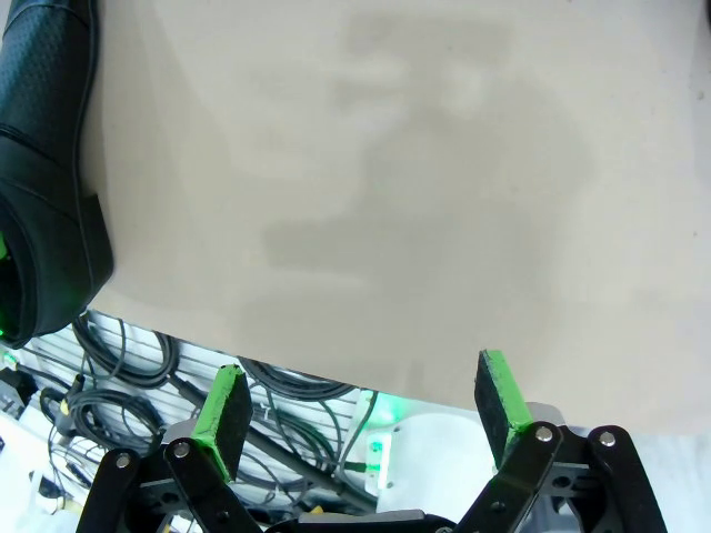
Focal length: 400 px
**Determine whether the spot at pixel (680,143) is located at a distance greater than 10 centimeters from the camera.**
yes

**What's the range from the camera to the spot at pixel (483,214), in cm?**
approximately 21.1 centimeters

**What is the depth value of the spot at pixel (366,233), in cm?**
approximately 22.7 centimeters

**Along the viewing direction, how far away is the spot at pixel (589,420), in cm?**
approximately 27.9 centimeters

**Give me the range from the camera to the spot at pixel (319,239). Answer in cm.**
approximately 23.2 centimeters

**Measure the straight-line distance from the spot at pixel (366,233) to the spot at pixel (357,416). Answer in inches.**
approximately 13.6 inches

